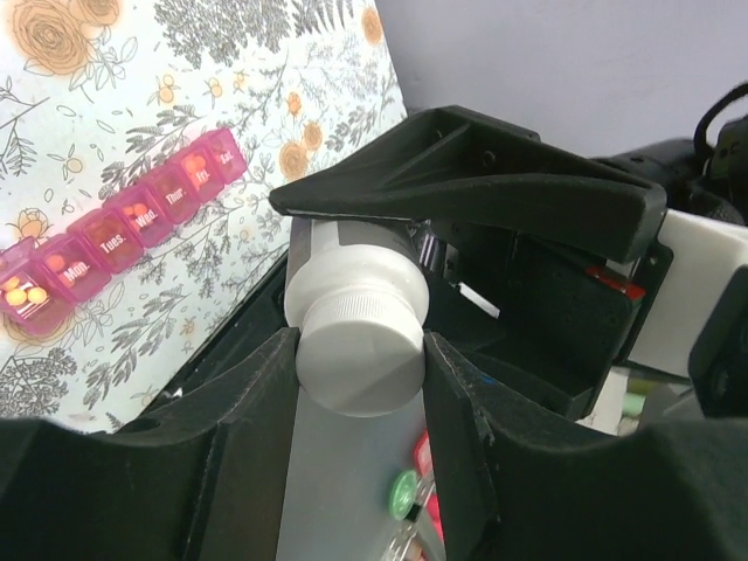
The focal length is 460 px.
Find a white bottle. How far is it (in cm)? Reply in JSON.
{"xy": [357, 289], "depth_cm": 13.7}
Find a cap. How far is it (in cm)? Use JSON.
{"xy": [359, 355], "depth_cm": 12.9}
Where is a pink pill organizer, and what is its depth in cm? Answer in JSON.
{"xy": [59, 275], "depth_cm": 27.2}
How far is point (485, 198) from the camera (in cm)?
14.5
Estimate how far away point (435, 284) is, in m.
0.217
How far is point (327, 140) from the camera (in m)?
0.498
